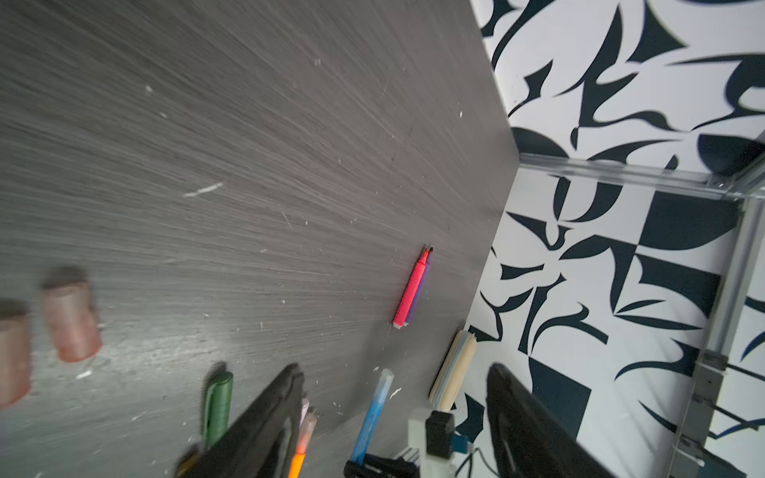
Ignoring sideways offset, the orange pen at pixel <309, 422> is ahead of the fingertips along the approach axis by 12 cm.
Seen from the wrist camera, the red pen at pixel <415, 279> is offset from the fingertips by 4 cm right.
The planar move that aligns the end effector with the orange pen at pixel <309, 422> is 9 cm left and 23 cm down.
The red pen at pixel <415, 279> lies ahead of the gripper tips, along the gripper axis, by 27 cm.
